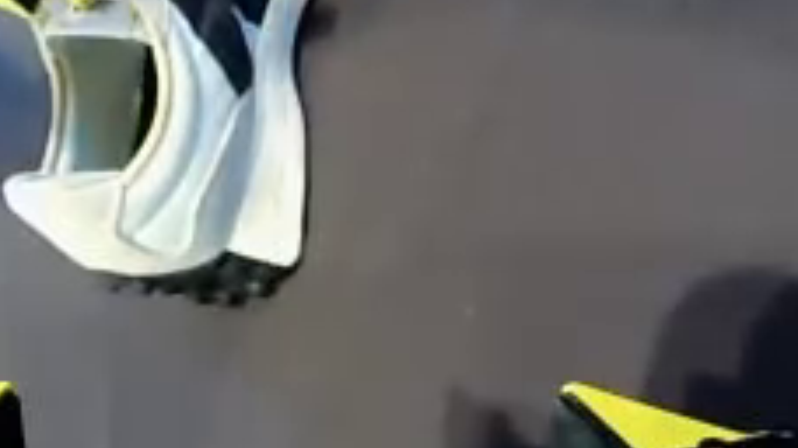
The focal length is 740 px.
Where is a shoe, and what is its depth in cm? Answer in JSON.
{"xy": [169, 173], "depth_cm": 29.1}
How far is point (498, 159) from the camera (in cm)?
28.4
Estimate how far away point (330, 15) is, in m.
0.358
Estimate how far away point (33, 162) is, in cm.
47.9
